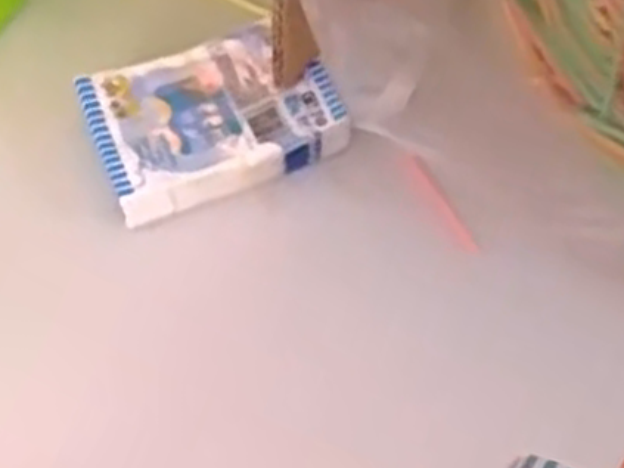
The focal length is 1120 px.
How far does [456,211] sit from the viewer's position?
487 millimetres

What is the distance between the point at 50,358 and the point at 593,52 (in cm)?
30.9

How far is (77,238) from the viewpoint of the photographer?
565mm

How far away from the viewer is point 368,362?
519mm

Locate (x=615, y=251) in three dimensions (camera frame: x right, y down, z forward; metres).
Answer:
(0.122, 0.007, 0.465)

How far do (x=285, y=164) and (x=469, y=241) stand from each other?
86 mm

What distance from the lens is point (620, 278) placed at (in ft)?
1.53

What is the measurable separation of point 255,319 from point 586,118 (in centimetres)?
17.9

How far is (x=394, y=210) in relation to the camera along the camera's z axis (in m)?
0.50

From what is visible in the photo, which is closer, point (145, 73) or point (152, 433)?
point (145, 73)

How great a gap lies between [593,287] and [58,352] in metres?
0.28

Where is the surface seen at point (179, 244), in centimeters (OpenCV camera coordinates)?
(-6.6, 0.5, 55.7)

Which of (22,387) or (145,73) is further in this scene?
(22,387)

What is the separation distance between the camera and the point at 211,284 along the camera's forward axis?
555 millimetres

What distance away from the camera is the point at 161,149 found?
47.7cm

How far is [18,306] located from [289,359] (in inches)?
6.03

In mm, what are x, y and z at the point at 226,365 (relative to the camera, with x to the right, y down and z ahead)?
(-43, 66, 560)

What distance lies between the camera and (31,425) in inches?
23.19

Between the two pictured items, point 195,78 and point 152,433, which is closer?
point 195,78

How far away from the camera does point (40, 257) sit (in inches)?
22.61

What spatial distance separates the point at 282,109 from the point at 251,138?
0.063 feet
